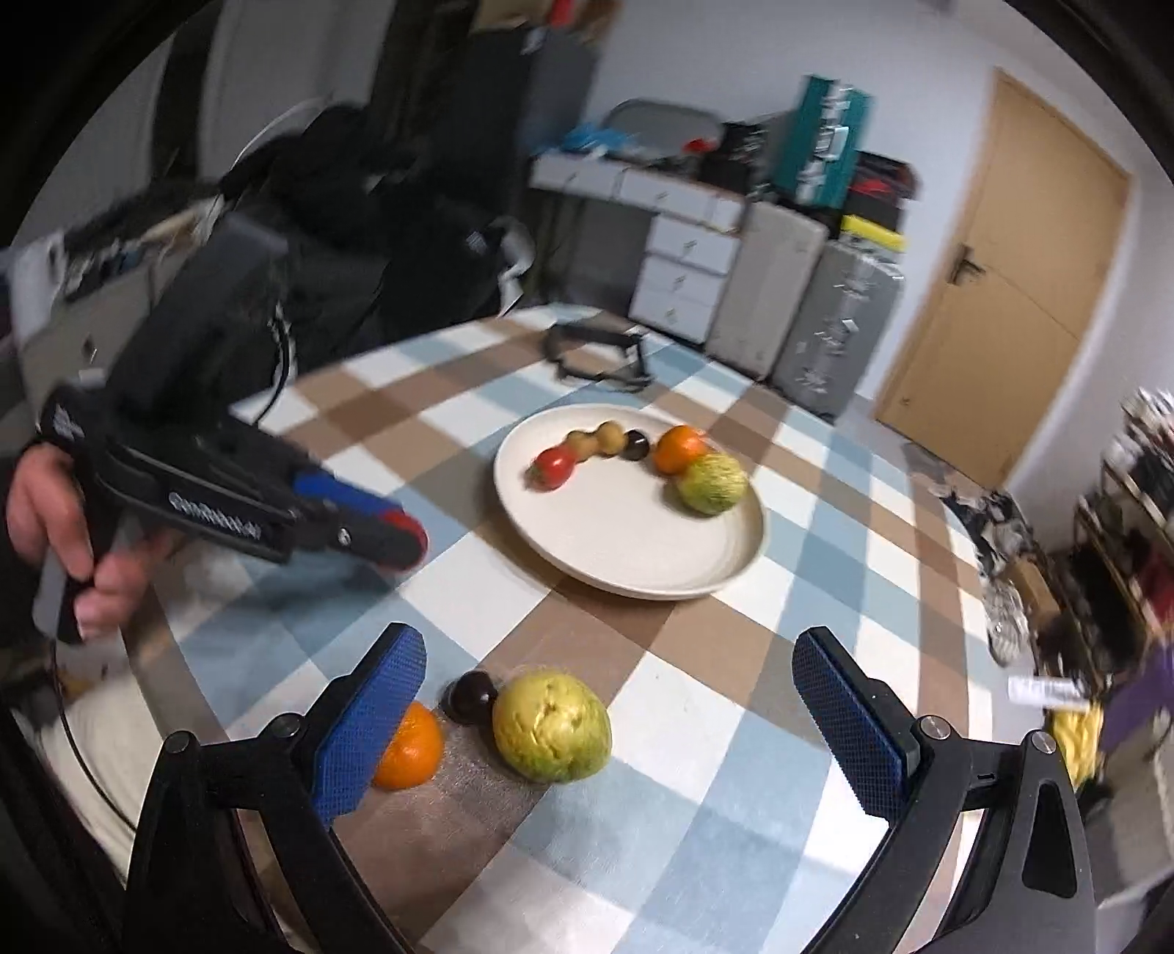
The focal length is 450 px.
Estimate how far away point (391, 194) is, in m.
0.639
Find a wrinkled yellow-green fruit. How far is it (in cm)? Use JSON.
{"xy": [552, 726], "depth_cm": 15.4}
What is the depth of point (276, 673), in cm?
17.1
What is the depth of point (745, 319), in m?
1.638
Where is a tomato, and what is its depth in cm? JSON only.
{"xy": [552, 468], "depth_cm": 30.4}
